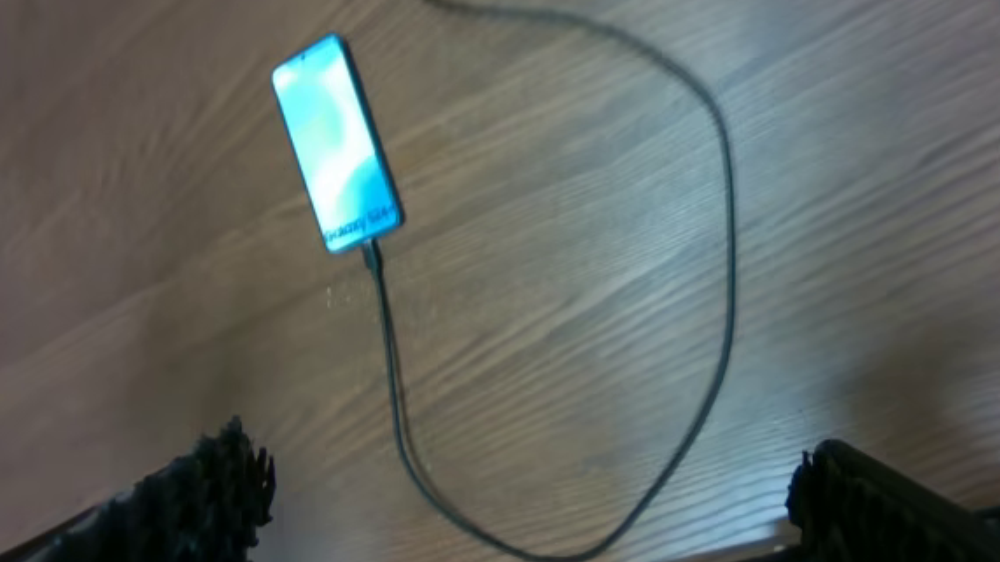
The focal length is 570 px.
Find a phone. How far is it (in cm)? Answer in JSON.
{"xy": [330, 126], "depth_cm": 44.0}
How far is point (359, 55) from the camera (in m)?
0.44
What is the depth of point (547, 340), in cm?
40.5
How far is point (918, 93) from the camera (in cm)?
31.8
